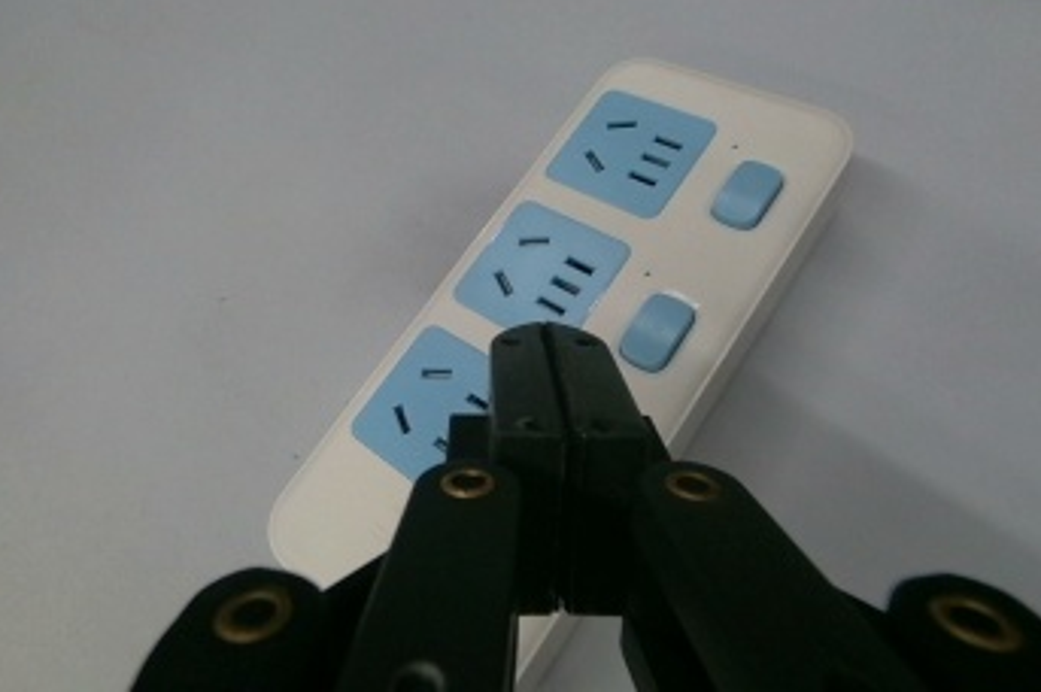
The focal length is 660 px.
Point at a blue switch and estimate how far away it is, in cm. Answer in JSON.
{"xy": [663, 323], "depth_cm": 14.9}
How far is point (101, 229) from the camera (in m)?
0.264
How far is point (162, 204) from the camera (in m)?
0.260
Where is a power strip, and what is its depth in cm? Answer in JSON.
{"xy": [654, 229], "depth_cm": 16.2}
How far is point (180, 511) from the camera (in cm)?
19.8
